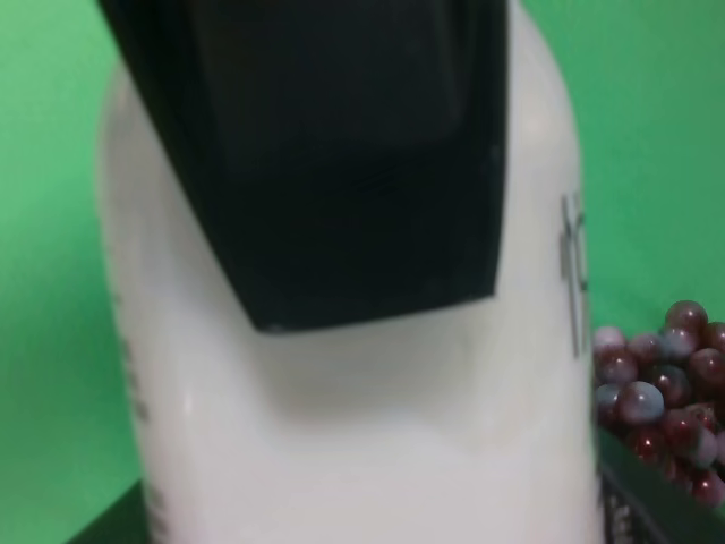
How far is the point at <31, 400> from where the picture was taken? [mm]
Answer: about 311 mm
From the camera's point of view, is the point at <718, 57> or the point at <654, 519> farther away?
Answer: the point at <718, 57>
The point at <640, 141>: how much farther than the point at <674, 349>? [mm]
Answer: about 72 mm
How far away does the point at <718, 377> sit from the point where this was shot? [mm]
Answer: about 312 mm
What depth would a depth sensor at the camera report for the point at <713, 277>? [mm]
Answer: about 372 mm
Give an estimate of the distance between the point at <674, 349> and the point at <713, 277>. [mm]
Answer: about 79 mm
